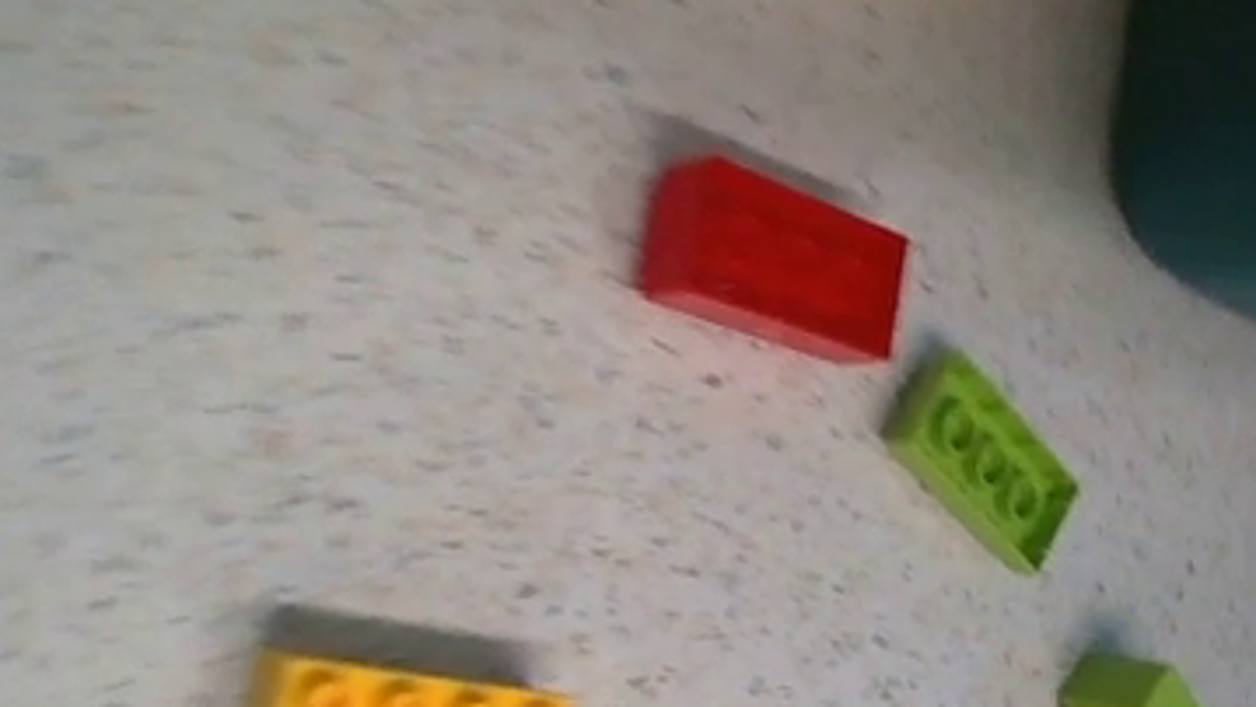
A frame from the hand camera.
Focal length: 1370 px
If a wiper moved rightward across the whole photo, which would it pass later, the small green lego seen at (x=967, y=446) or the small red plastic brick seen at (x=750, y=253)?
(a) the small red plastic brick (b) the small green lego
(b) the small green lego
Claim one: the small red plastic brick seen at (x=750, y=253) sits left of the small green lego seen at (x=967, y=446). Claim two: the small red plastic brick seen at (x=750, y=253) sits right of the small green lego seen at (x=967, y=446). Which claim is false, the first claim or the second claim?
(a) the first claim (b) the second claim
(b) the second claim
